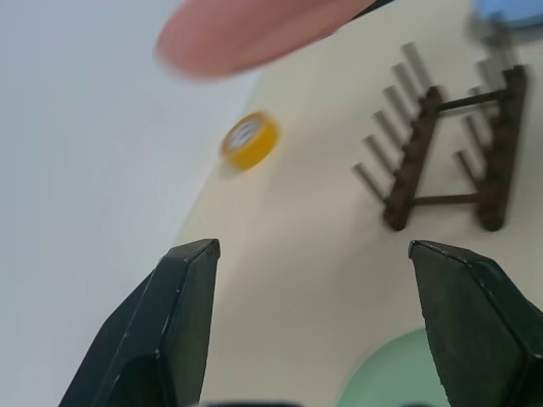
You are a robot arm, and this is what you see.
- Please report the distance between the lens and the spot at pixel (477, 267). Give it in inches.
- The distance between the lens and the spot at pixel (477, 267) is 3.0 in.
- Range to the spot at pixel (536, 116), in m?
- From the lens, the spot at pixel (536, 116) is about 0.386 m away.
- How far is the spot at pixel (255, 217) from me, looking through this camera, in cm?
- The camera is separated from the spot at pixel (255, 217) by 59.9 cm.
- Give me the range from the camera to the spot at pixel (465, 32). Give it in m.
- The depth of the spot at pixel (465, 32) is 0.527 m.
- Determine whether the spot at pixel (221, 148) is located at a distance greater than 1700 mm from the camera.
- no
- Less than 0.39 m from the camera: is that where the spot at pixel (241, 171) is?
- no
